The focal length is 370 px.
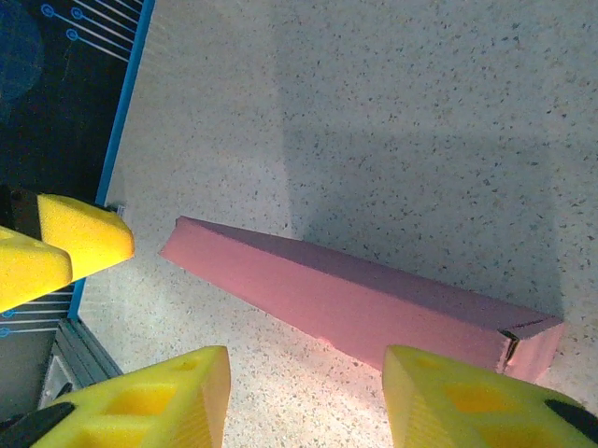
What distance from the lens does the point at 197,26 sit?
51.9 centimetres

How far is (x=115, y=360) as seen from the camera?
1.768ft

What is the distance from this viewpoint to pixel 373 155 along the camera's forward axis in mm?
297

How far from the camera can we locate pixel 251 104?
1.346 ft

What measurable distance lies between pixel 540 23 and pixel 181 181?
1.337 ft

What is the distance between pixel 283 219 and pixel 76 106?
533mm

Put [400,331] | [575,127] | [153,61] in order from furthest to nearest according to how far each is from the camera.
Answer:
[153,61] > [575,127] > [400,331]

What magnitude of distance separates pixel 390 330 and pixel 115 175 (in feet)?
2.058

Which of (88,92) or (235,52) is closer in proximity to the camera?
(235,52)

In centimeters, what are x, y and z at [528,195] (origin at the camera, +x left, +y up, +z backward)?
(-13.9, 2.0, -22.1)

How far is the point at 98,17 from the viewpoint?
0.644 metres

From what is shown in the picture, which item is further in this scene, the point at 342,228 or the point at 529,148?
the point at 342,228

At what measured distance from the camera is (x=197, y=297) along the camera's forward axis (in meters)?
0.425

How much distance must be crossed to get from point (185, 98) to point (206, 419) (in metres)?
0.511

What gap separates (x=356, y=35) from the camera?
326 millimetres

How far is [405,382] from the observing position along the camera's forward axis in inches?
2.95

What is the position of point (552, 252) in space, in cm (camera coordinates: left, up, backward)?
(-14.5, -1.4, -20.9)

